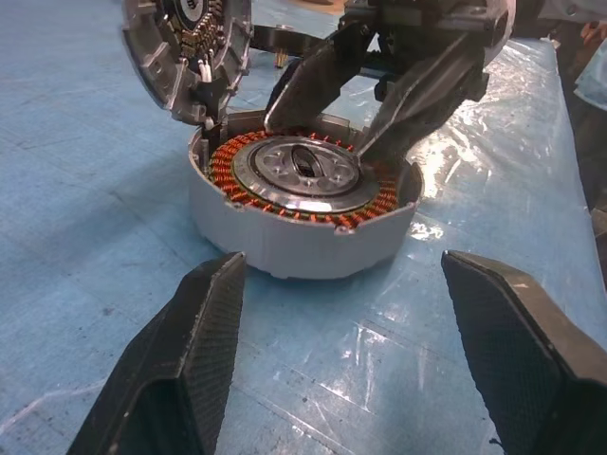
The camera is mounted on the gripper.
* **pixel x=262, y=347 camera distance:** 0.119 metres
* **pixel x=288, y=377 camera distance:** 0.112 metres
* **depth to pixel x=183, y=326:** 0.068 metres
